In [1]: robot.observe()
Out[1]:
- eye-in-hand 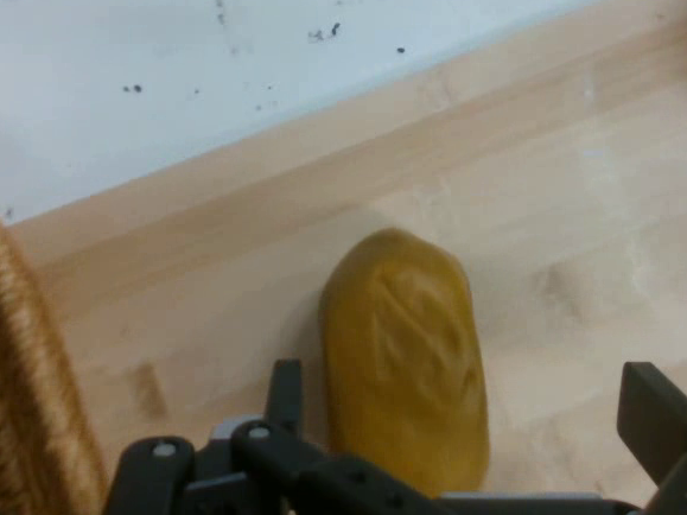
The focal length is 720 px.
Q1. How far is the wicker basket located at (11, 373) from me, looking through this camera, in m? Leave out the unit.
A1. 0.188

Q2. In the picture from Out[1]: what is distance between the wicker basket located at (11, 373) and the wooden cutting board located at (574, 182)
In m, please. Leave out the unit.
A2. 0.208

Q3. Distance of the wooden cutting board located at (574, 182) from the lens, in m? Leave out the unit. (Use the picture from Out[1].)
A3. 0.281

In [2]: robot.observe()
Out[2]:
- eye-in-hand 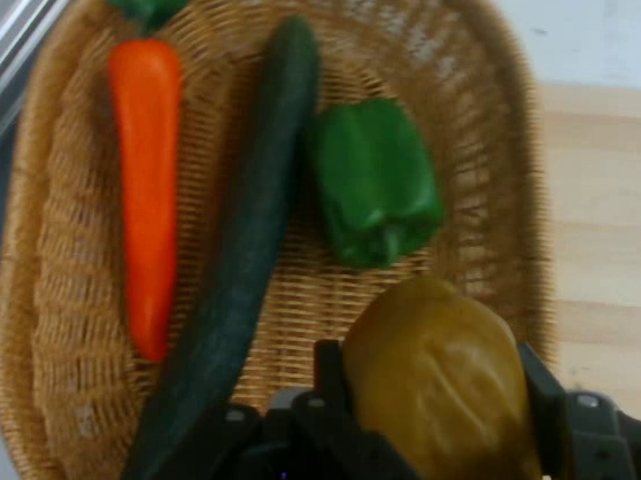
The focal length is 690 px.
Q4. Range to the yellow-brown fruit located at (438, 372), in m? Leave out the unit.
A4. 0.150

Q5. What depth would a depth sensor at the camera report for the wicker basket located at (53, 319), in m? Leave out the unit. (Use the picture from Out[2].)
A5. 0.354

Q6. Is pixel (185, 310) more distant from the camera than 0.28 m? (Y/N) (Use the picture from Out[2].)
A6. Y

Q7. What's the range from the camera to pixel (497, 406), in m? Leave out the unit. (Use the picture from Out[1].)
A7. 0.260

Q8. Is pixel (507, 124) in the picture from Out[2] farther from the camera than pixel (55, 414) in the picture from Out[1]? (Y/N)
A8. Y

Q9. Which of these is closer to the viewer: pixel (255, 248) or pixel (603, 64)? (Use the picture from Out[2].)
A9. pixel (255, 248)

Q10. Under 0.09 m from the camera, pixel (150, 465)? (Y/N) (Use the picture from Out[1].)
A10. N

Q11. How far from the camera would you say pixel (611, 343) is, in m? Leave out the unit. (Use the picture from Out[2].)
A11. 0.405

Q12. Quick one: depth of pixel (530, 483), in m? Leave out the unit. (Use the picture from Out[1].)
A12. 0.253

